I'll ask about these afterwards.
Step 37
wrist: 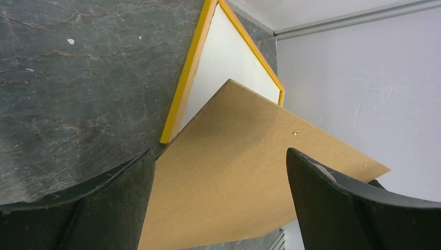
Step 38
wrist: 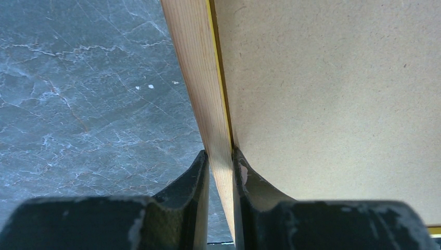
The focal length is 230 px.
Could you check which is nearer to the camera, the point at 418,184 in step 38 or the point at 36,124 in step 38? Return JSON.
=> {"answer": "point at 36,124 in step 38"}
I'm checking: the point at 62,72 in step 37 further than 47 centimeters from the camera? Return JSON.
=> {"answer": false}
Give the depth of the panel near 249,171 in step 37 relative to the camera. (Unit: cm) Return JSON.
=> {"answer_cm": 21.5}
